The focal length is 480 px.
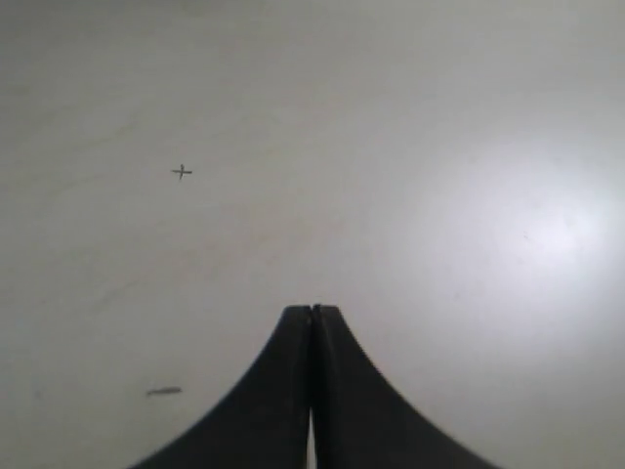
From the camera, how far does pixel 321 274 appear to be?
0.26 metres

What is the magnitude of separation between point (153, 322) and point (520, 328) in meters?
0.23

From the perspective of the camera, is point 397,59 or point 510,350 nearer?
point 510,350

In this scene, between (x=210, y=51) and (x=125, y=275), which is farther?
(x=210, y=51)

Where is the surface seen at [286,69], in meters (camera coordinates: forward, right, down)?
(0.307, -0.015, -0.091)

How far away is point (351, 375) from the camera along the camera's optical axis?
84 mm

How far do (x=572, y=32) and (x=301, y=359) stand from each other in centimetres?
57.2

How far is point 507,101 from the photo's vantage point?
41.4cm

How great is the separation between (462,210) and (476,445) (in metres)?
0.15

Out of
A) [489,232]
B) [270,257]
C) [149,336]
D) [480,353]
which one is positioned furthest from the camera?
[489,232]

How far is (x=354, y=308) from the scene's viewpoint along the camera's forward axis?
26.1cm

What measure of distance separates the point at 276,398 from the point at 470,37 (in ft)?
1.39

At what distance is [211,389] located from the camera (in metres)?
0.21

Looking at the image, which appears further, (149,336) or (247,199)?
(247,199)

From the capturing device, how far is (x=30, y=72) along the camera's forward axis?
0.23 meters

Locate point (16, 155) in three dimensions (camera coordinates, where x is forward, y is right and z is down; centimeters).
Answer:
(21.0, -12.7, -2.5)

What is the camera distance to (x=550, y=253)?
1.181 feet

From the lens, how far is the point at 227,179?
0.836 ft

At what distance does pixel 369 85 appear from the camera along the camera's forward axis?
33.9cm

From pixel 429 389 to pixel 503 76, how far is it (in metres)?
0.29

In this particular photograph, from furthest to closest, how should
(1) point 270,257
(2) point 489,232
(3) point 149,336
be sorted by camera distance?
(2) point 489,232 → (1) point 270,257 → (3) point 149,336

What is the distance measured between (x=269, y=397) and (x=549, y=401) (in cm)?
28.6

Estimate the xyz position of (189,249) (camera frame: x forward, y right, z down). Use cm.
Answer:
(23.0, -5.8, 1.8)
